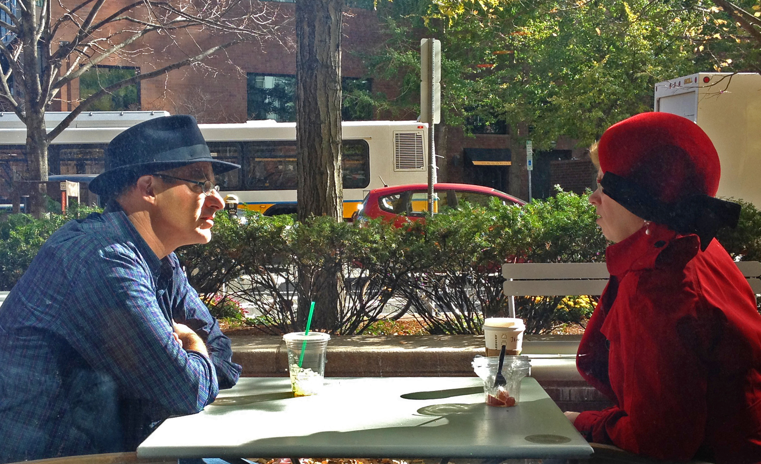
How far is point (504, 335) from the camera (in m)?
2.447
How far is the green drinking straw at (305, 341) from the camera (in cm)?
235.2
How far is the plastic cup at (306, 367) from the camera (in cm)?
238.9
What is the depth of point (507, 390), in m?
2.238
